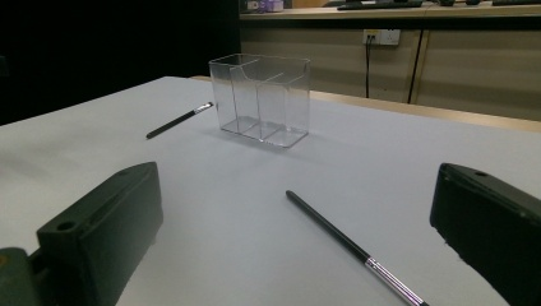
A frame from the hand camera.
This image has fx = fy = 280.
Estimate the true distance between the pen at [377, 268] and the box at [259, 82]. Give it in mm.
roughly 233 mm
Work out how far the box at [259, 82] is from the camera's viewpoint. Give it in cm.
Roughly 33.2 cm.
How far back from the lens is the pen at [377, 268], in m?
Approximately 0.195 m.
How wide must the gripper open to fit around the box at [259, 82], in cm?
About 13.3 cm, judging by the image.
